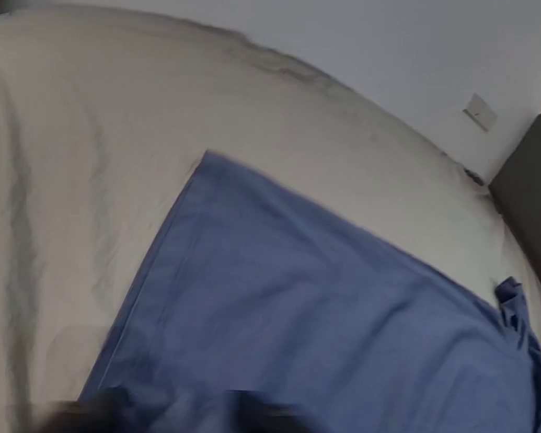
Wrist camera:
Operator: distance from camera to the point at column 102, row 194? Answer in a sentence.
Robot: The point at column 102, row 194 is at a depth of 7.4 inches.
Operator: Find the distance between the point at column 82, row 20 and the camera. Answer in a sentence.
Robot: The scene depth at the point at column 82, row 20 is 23.5 inches.
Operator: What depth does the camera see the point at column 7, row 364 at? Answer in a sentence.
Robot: In this image, the depth of the point at column 7, row 364 is roughly 3.4 inches.
